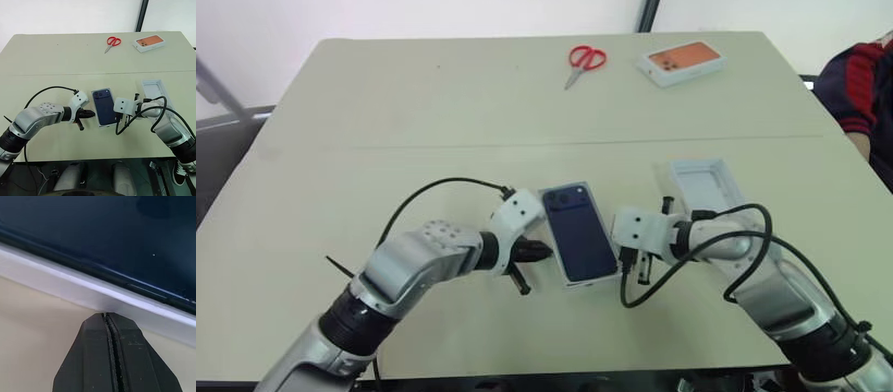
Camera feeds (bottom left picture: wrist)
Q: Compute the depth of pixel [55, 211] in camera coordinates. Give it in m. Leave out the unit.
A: 0.093
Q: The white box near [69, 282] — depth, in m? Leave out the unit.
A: 0.087
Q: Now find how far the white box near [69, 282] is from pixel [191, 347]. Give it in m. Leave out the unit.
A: 0.059
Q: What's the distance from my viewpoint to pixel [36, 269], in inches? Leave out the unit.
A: 3.4
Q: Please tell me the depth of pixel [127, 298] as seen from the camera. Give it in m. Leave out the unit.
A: 0.091
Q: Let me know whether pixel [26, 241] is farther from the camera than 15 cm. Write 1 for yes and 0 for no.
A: 0
